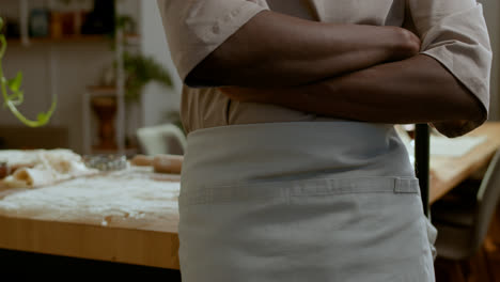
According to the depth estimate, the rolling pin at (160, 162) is 3.41 meters from the camera.
